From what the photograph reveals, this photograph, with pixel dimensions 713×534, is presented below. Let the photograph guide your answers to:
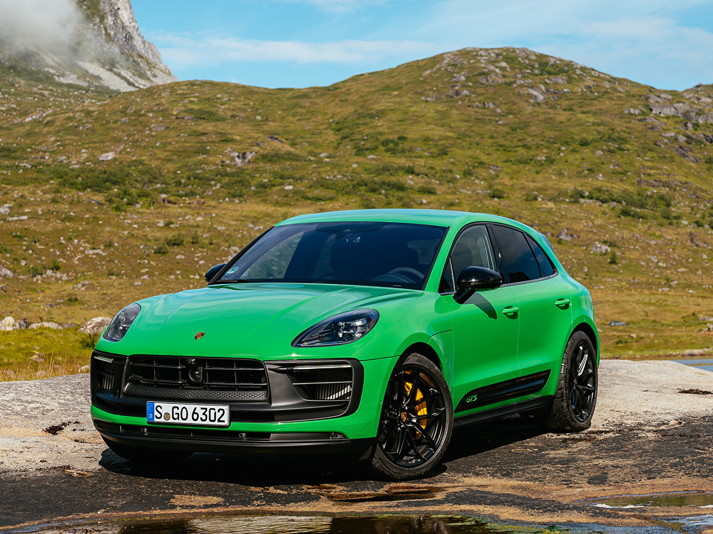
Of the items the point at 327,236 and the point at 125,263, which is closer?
the point at 327,236

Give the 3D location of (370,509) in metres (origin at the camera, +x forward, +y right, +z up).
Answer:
(7.29, 0.10, -1.60)

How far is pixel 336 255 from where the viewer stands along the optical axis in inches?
375

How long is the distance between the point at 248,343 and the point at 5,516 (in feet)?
6.14

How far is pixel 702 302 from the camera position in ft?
257

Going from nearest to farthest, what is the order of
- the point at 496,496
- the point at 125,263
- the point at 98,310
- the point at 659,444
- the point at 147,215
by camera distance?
the point at 496,496 < the point at 659,444 < the point at 98,310 < the point at 125,263 < the point at 147,215

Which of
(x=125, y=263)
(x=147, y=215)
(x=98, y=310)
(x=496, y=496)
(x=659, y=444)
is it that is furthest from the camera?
(x=147, y=215)

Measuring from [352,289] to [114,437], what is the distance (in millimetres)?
2101

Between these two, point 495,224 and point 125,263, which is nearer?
point 495,224

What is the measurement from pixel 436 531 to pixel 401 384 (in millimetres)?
1710

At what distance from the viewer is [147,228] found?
246 ft

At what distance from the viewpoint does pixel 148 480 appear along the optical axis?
26.9 feet

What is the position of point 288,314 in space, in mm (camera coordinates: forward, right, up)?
(7984, -476, -340)

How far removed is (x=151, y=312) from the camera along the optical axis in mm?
8497

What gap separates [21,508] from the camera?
729 cm

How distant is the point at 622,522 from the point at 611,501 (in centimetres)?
78

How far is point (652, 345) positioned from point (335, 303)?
52.0 m

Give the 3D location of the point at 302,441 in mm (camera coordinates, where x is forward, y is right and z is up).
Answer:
(7520, -355, -1182)

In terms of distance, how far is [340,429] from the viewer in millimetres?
7606

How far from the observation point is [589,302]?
10876 mm

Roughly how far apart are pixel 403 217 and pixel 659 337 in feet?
181

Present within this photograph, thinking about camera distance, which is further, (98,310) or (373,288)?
(98,310)

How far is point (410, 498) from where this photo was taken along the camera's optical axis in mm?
7687
